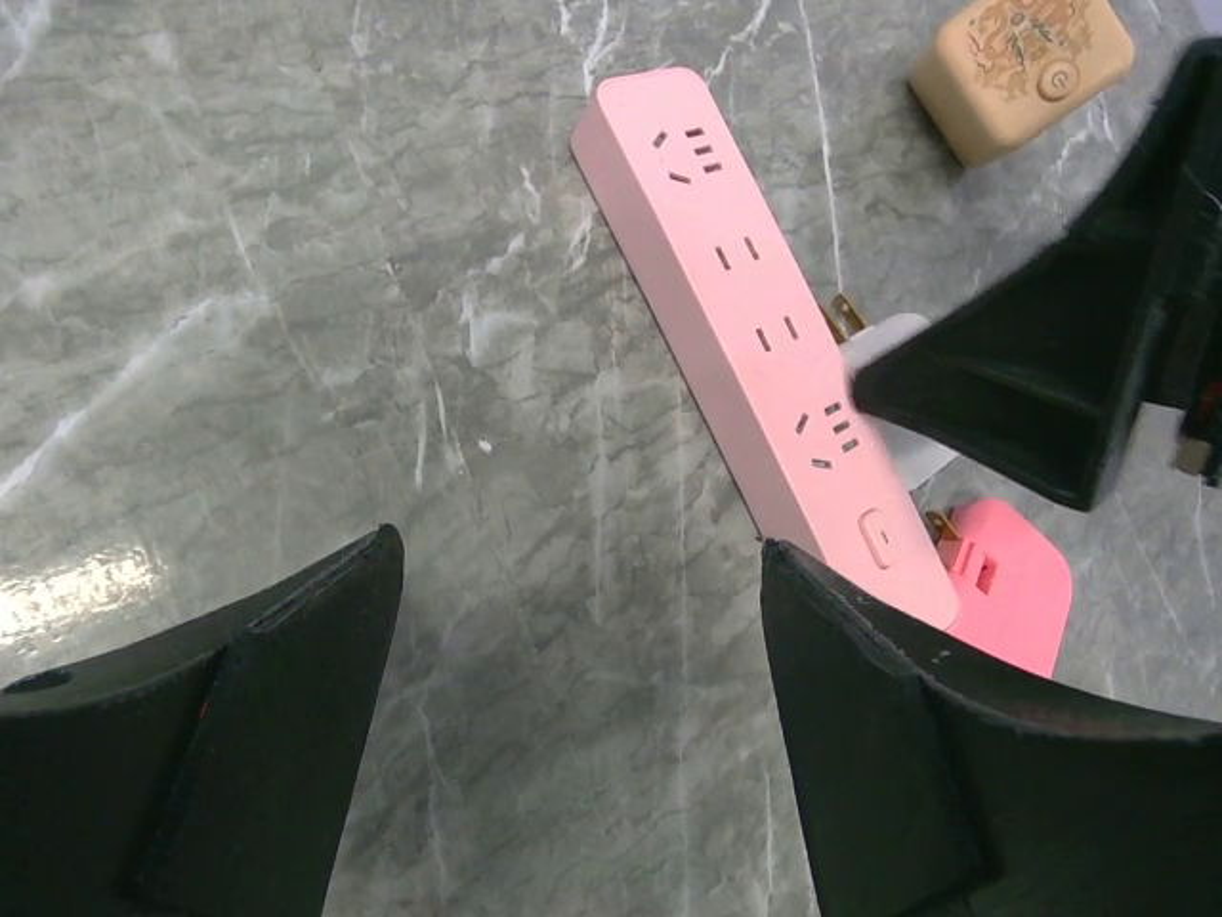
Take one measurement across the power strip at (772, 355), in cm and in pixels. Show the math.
Real size ≈ 4.8 cm
Endpoints: (694, 394), (828, 328)
Size in the image = √((828 − 694)² + (394 − 328)²) = 149 px
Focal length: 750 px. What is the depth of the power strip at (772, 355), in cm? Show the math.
Depth = focal length × real size / size in the image = 750 × 4.8 / 149 = 24.2 cm
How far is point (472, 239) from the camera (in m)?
0.225
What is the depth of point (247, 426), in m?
0.186
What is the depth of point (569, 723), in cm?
20.5
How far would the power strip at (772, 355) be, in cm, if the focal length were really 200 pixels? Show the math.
Depth = focal length × real size / size in the image = 200 × 4.8 / 149 = 6.4 cm
